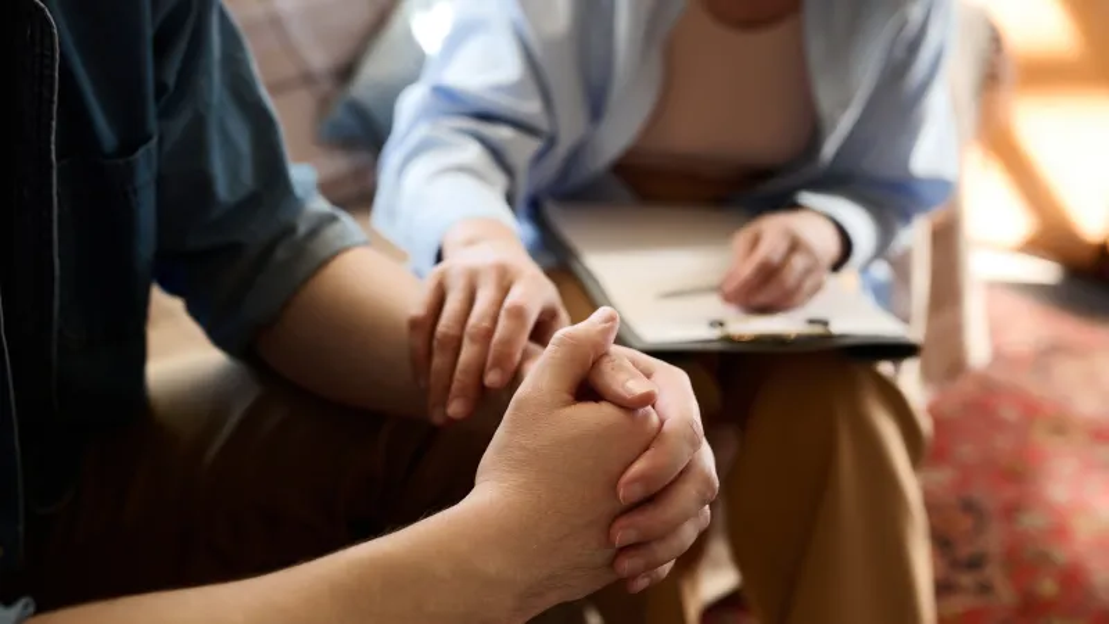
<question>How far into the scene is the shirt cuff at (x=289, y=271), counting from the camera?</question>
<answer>46.5 in</answer>
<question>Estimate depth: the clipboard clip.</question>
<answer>46.9 in</answer>
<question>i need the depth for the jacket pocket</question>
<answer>44.4 in</answer>
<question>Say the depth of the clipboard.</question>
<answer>47.4 in</answer>
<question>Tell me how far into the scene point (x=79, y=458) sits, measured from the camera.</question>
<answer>45.8 in</answer>
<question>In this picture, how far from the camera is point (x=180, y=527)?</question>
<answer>45.9 in</answer>
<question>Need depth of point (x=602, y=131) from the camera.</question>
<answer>56.0 in</answer>
